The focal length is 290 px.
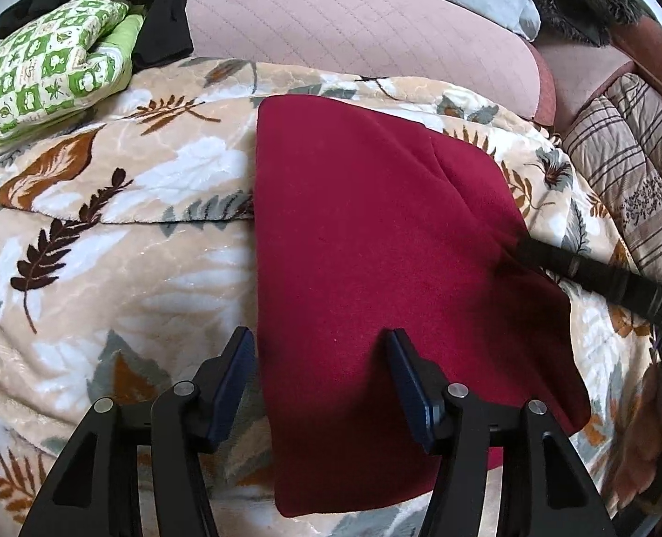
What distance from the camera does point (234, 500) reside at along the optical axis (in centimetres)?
9.9

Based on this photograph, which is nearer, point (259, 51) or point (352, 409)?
point (352, 409)

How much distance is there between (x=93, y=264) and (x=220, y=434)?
17.6 centimetres

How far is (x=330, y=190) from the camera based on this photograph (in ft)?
0.498

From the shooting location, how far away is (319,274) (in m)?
0.130

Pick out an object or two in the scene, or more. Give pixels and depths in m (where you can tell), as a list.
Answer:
- striped quilt (625, 158)
- pink quilted cushion (360, 33): 0.306 m
- dark red folded garment (369, 261): 0.136 m
- green-and-white patterned pillow (34, 75)

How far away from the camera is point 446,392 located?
7.5 centimetres

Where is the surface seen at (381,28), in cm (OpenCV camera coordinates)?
(7.8, -34.8, 30.3)

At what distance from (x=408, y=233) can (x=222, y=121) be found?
0.697 feet

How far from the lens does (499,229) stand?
6.59 inches

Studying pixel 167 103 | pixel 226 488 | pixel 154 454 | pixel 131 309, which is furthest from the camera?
pixel 167 103

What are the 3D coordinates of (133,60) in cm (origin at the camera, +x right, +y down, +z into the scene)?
(-27.9, -30.1, 25.4)

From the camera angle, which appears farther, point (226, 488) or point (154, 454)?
point (226, 488)

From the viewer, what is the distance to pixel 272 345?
117 mm

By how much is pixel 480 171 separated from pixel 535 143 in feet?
1.052

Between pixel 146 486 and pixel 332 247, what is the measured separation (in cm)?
15.9

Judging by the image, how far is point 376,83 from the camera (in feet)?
1.077

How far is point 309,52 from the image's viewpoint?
317mm
